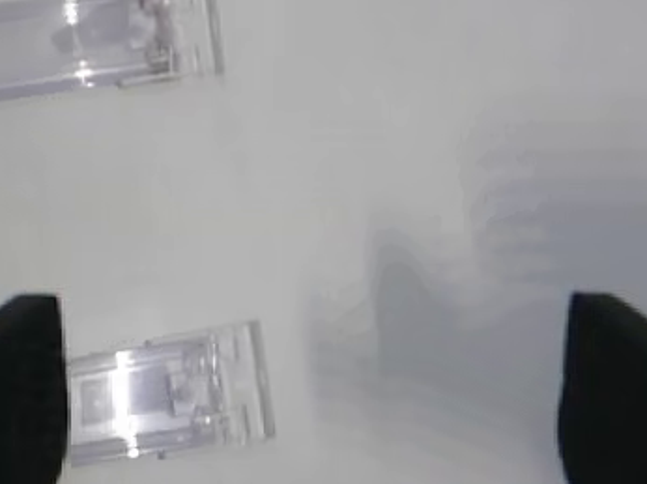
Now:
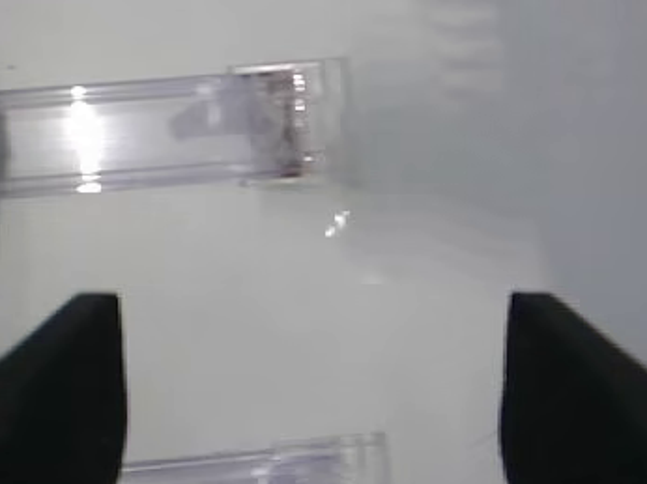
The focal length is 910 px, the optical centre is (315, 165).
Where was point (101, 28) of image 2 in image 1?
out of view
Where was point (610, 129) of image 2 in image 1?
[447, 17]
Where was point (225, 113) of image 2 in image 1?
[103, 23]
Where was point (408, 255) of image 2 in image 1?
[272, 143]
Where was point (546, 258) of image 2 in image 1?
[401, 139]
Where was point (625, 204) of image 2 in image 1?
[468, 84]
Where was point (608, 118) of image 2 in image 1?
[444, 8]
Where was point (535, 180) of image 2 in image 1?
[384, 67]
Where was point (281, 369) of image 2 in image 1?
[156, 261]
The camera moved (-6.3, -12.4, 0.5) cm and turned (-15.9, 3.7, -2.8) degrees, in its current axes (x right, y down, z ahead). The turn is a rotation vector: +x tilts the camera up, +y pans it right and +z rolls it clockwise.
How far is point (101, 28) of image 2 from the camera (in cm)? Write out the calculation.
In image 1: out of view, so can't triangulate
Estimated depth ≈ 28.7 cm
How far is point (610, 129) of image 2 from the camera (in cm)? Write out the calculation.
In image 1: (447, 17)
Lens distortion: small
Without the rotation = (447, 17) rotated by (15.9, -3.7, 2.8) degrees = (410, -254)
Shift in y = -254 - 129 = -383 px
Pixels from centre = -254 - 165 = -419 px
Depth = (focal length · move down - pixels from centre · move ahead) / shift = (910 · (-12.4) - (-419) · 0.5) / (-383) = (-11284 - (-209.5)) / (-383) = -11074.5 / (-383) = 28.9 cm
